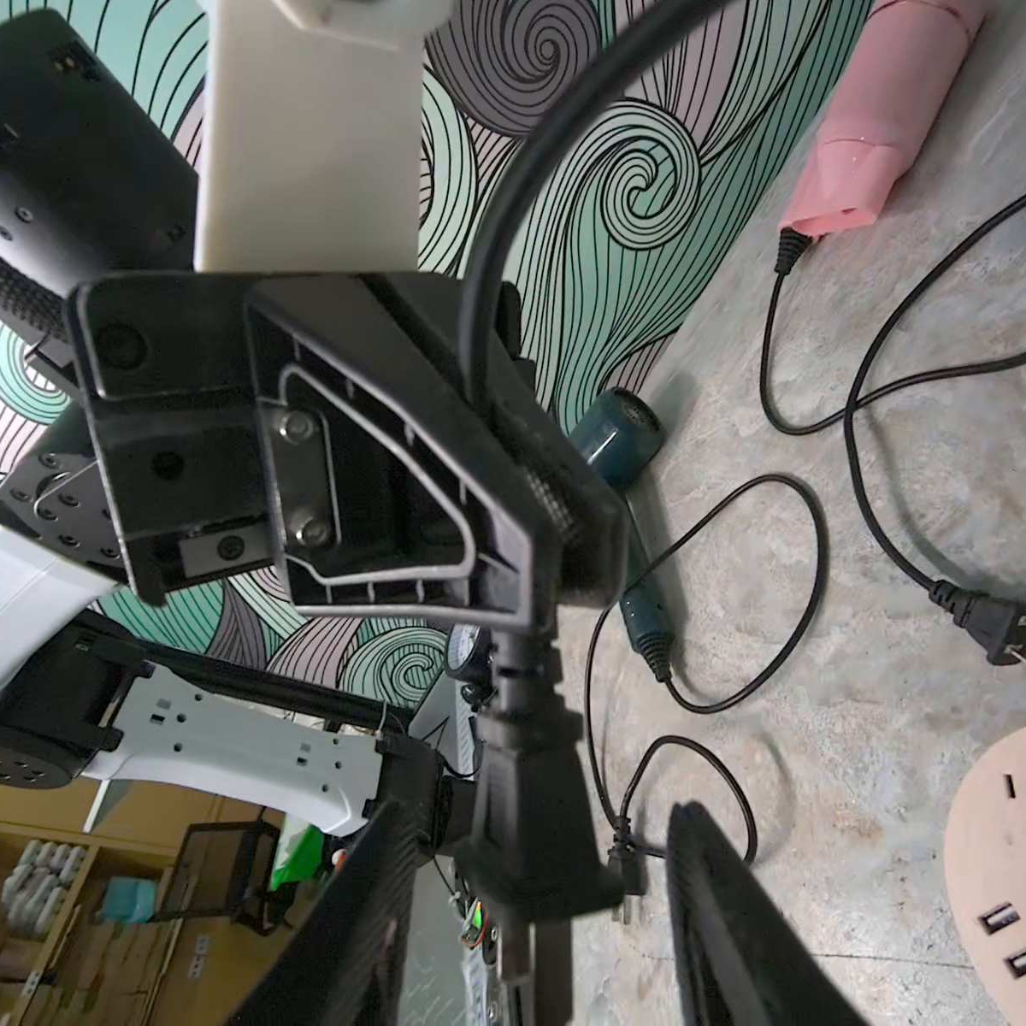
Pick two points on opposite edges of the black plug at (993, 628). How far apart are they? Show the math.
True size ≈ 2.5 cm
Edge pixels: (986, 660), (1001, 598)
Size in the image = √((1001 − 986)² + (660 − 598)²) = 64 px
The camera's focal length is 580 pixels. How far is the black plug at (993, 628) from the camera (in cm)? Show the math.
Distance = focal length × true size / size in the image = 580 × 2.5 / 64 = 22.7 cm
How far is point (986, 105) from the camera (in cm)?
35.8
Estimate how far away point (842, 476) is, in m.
0.358
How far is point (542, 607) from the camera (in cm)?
7.7
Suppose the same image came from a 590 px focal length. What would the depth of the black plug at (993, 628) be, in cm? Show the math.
Distance = focal length × true size / size in the image = 590 × 2.5 / 64 = 23.0 cm
